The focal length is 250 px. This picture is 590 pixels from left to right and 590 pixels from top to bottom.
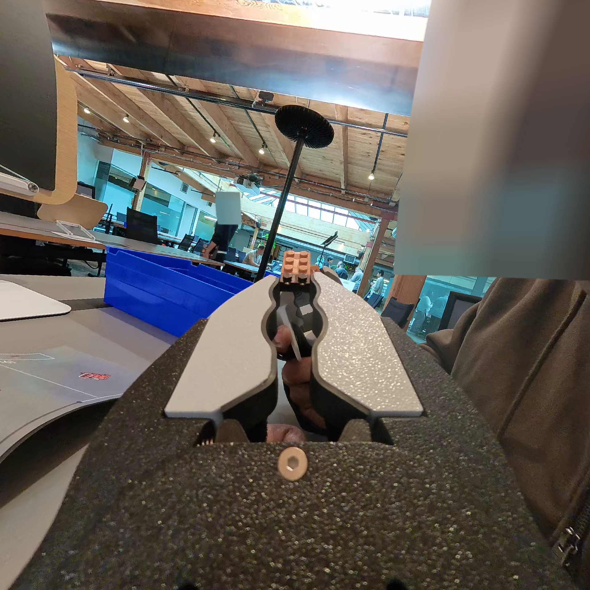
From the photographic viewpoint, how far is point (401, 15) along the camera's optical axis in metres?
1.471

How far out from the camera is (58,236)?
1.442 metres

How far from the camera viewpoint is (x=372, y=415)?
0.063 metres

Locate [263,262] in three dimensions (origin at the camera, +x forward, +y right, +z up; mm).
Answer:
(1723, -221, 226)

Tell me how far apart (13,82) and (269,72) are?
2.493 m

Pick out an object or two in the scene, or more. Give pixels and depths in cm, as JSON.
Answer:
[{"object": "grey table", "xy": [64, 322], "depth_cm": 33.8}, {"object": "blue plastic bin", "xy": [166, 287], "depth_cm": 40.0}]

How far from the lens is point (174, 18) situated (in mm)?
2280

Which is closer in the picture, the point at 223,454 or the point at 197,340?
the point at 223,454

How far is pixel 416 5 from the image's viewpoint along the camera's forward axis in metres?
1.412

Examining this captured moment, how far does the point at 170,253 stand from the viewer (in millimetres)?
2608

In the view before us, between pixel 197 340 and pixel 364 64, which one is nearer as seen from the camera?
pixel 197 340

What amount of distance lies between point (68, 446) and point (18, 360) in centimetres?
10.6

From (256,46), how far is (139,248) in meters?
2.059

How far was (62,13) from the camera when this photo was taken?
8.446ft

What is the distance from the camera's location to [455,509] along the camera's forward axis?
0.143 feet

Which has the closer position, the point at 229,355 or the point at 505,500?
the point at 505,500

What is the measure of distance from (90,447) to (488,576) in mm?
79

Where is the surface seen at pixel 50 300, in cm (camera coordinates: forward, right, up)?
(38.3, -37.9, -0.8)
